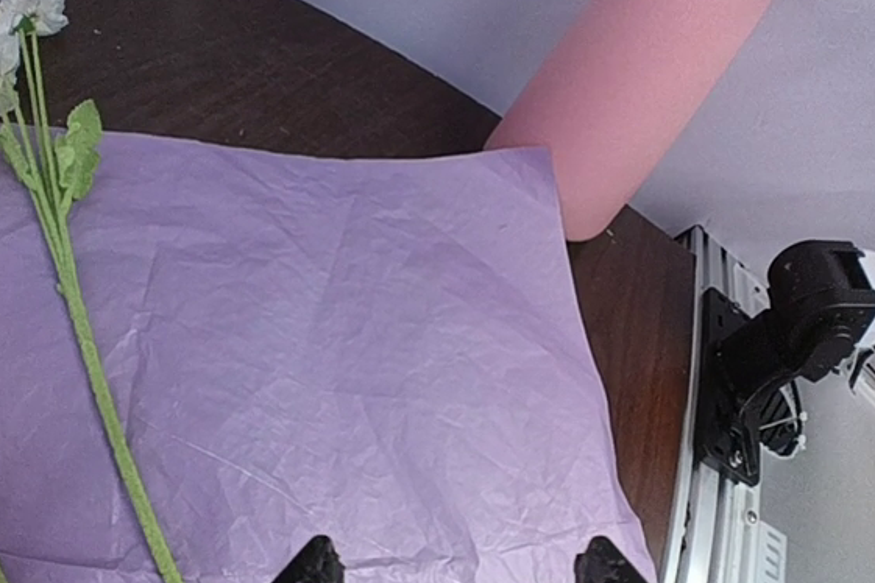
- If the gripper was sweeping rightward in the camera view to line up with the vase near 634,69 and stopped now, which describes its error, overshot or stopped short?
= stopped short
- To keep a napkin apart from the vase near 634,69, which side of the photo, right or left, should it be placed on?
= left
